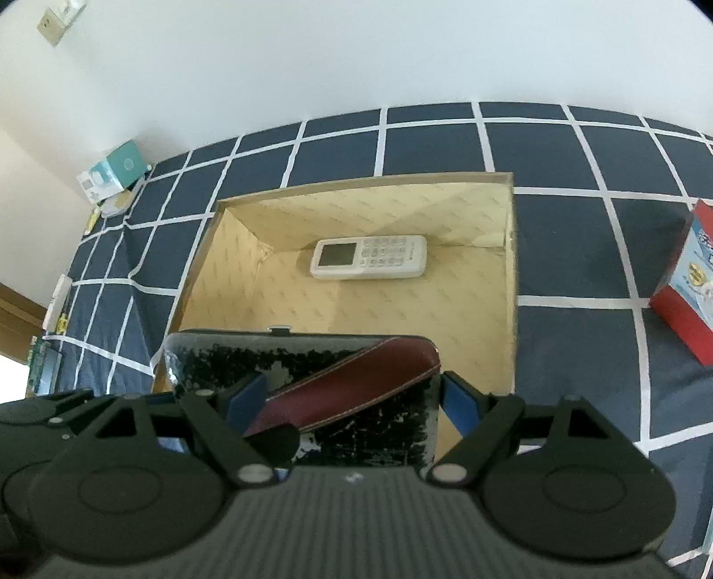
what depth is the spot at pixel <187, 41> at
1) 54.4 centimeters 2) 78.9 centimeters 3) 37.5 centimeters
3
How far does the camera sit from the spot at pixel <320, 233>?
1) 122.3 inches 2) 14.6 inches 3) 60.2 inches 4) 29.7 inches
2
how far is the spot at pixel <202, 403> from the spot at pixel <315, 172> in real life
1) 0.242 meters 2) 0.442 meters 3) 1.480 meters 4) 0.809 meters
2
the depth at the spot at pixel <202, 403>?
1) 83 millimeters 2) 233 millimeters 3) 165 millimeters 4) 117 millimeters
1
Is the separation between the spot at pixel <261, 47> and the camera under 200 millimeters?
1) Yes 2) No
2
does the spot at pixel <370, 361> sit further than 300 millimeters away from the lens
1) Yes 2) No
2
